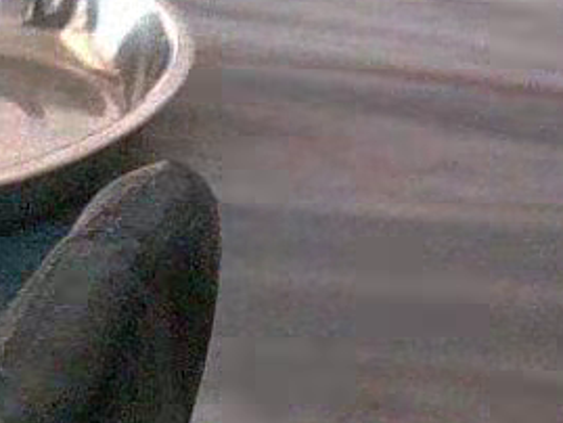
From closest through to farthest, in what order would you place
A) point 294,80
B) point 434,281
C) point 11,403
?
point 11,403, point 434,281, point 294,80

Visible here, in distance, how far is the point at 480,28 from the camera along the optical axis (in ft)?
1.021

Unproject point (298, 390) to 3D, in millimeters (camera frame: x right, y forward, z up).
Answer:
(4, 166, -34)

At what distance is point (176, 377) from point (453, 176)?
0.514ft

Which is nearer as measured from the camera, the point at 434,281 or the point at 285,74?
the point at 434,281

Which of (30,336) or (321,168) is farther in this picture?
(321,168)

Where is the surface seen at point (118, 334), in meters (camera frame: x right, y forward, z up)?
(-0.013, 0.068, -0.009)

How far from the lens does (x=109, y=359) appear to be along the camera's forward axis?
6.6cm

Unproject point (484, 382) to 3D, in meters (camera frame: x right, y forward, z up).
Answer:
(0.041, 0.169, -0.034)

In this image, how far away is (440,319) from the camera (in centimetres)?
18.3

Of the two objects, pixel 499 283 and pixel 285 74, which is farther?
pixel 285 74

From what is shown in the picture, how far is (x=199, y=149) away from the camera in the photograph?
0.760 feet

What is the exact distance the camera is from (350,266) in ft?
0.644

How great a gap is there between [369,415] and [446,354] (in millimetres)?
24

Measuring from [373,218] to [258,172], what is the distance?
34 mm

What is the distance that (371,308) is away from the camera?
7.30 inches

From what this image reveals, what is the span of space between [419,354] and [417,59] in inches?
5.49

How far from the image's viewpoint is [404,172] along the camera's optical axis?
22.9 centimetres

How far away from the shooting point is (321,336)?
177 mm

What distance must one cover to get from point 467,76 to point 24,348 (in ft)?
0.769

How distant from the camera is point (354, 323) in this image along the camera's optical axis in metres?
0.181

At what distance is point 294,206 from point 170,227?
5.07 inches

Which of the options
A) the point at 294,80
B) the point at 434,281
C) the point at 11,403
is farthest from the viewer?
the point at 294,80
